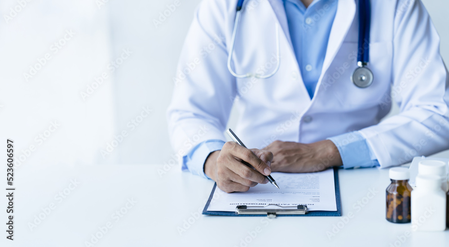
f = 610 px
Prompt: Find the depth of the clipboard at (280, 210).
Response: 98.8 centimeters

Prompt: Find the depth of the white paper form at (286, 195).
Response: 105.5 centimeters

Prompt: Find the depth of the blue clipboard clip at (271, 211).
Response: 98.9 centimeters

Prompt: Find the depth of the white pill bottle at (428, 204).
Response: 89.4 centimeters

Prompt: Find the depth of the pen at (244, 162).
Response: 108.6 centimeters

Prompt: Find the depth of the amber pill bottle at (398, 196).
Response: 92.7 centimeters

